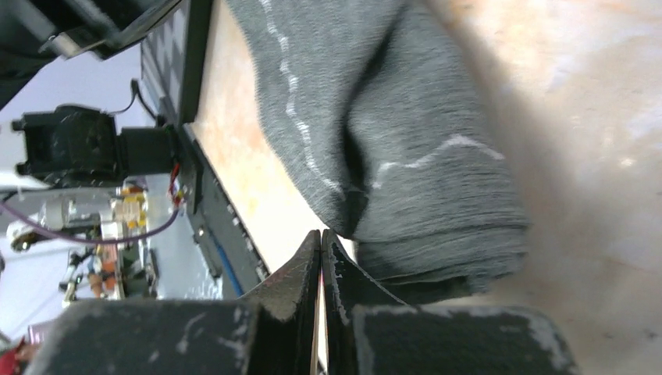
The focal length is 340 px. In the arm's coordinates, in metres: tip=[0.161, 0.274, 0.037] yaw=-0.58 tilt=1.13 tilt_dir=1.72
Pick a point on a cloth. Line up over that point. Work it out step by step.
Cloth: pixel (373, 120)
Going straight down, the gripper lands at: (364, 228)
Gap right in the picture ≈ 0.038 m
Gap up in the picture ≈ 0.048 m
Picture right, in the arm's axes = (cos(yaw), sin(yaw)) = (cos(-0.58), sin(-0.58)) = (0.836, -0.548)
Picture up, in the arm's axes = (-sin(yaw), cos(yaw)) = (0.548, 0.836)
Move = gap right · picture right + gap up · picture up = 0.038 · (0.836, -0.548) + 0.048 · (0.548, 0.836) = (0.058, 0.019) m
Goal = tip + move = (0.161, 0.274) + (0.058, 0.019) = (0.219, 0.293) m
Distance to move = √(0.058² + 0.019²) = 0.061 m
Lined up before the move (within 0.02 m)? 0.061 ≥ 0.02, so no
